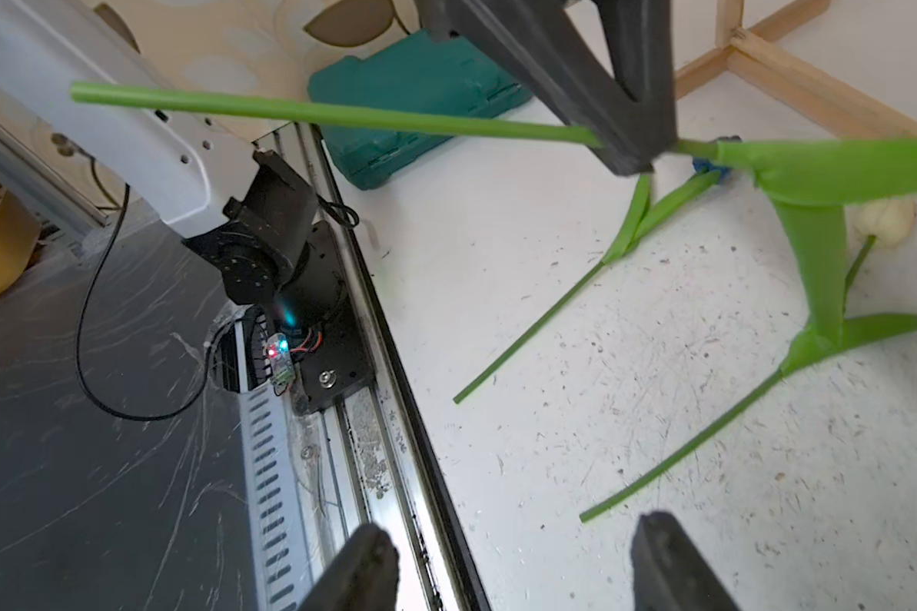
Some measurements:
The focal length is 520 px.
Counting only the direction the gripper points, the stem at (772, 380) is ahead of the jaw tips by 8.6 inches.
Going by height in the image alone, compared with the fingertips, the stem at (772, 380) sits higher.
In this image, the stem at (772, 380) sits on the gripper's right.
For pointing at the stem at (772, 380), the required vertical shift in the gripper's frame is down.
